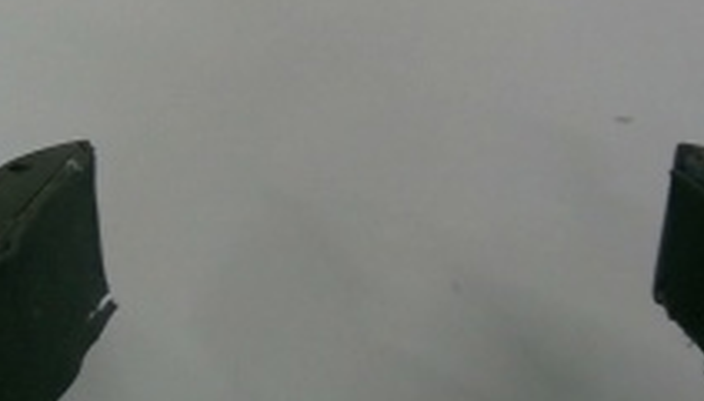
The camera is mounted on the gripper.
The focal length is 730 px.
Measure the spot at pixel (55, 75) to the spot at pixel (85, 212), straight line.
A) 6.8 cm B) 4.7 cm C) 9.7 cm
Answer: A
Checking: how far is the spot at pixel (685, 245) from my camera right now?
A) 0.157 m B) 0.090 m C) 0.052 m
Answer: B
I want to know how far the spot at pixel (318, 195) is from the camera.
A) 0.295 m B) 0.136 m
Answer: B
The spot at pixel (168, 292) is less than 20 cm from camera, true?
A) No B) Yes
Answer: B
